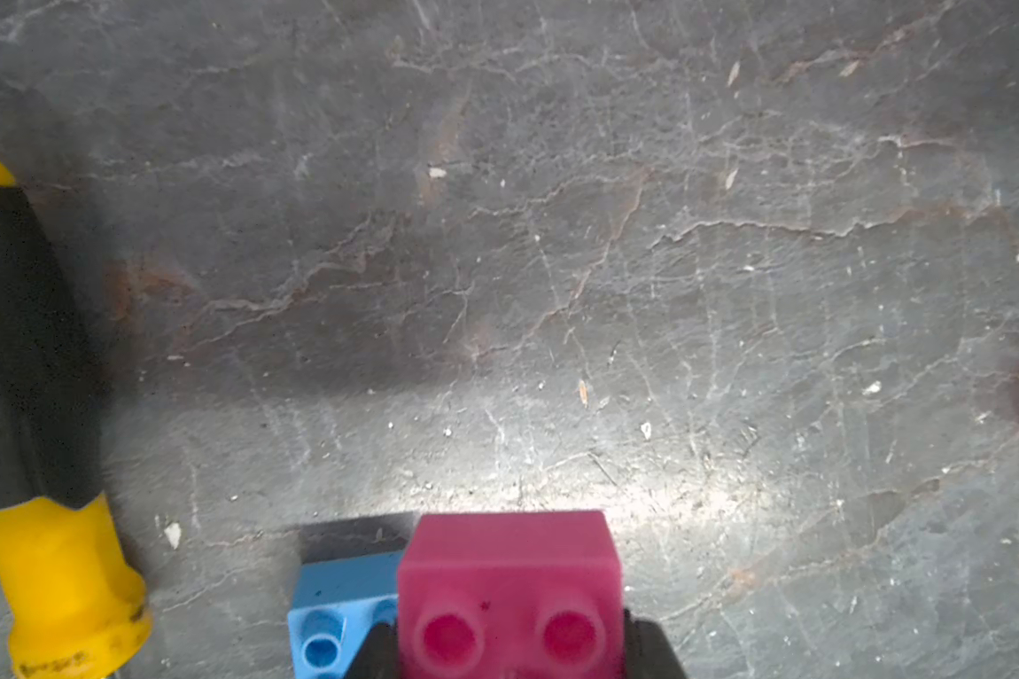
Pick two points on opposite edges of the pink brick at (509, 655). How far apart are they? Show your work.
Physical size ≈ 3.1 cm
Edges: (402, 657), (622, 653)
Apparent size = √((622 - 402)² + (657 - 653)²) = 220 px
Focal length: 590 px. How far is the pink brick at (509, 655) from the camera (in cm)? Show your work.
Depth = focal length · physical size / apparent size = 590 · 3.1 / 220 = 8.3 cm
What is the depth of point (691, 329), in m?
0.16
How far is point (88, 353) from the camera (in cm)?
13.0
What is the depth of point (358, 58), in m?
0.14
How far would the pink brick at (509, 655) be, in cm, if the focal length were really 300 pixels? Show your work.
Depth = focal length · physical size / apparent size = 300 · 3.1 / 220 = 4.2 cm
